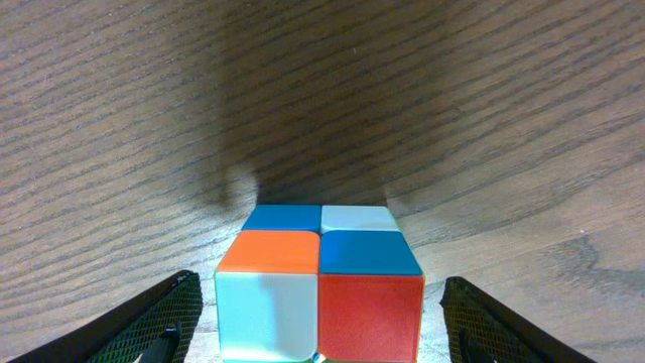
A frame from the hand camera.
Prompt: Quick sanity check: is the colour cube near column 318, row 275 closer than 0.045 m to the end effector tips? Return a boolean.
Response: true

